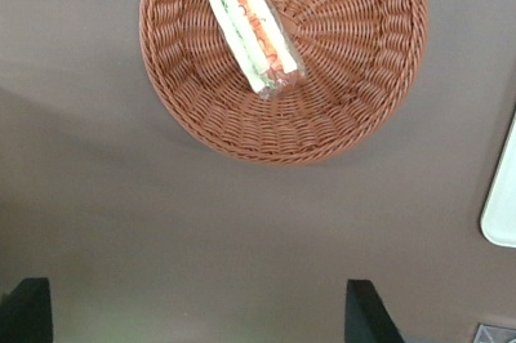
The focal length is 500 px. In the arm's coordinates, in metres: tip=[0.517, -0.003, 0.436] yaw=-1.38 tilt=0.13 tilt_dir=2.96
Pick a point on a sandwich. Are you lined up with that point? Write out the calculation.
Sandwich: at (254, 29)
Spot straight below the gripper: (244, 65)
Gap right in the image ≈ 0.013 m
Gap up in the image ≈ 0.050 m
Image right, in the arm's axes = (cos(yaw), sin(yaw)) = (cos(-1.38), sin(-1.38)) = (0.190, -0.982)
Image up, in the arm's axes = (-sin(yaw), cos(yaw)) = (0.982, 0.190)
Move = gap right × image right + gap up × image up = 0.013 × (0.190, -0.982) + 0.050 × (0.982, 0.190) = (0.052, -0.003) m
New position = tip + move = (0.517, -0.003) + (0.052, -0.003) = (0.569, -0.006) m
Length of the move = √(0.052² + (-0.003)²) = 0.052 m
Lined up (within 0.02 m)? 0.052 ≥ 0.02, so no
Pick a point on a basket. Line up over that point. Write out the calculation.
Basket: at (364, 99)
Spot straight below the gripper: (244, 65)
Gap right in the image ≈ 0.133 m
Gap up in the image ≈ -0.034 m
Image right, in the arm's axes = (cos(yaw), sin(yaw)) = (cos(-1.38), sin(-1.38)) = (0.190, -0.982)
Image up, in the arm's axes = (-sin(yaw), cos(yaw)) = (0.982, 0.190)
Move = gap right × image right + gap up × image up = 0.133 × (0.190, -0.982) + (-0.034) × (0.982, 0.190) = (-0.008, -0.137) m
New position = tip + move = (0.517, -0.003) + (-0.008, -0.137) = (0.509, -0.140) m
Length of the move = √((-0.008)² + (-0.137)²) = 0.137 m
Lined up before the move (within 0.02 m)? 0.137 ≥ 0.02, so no
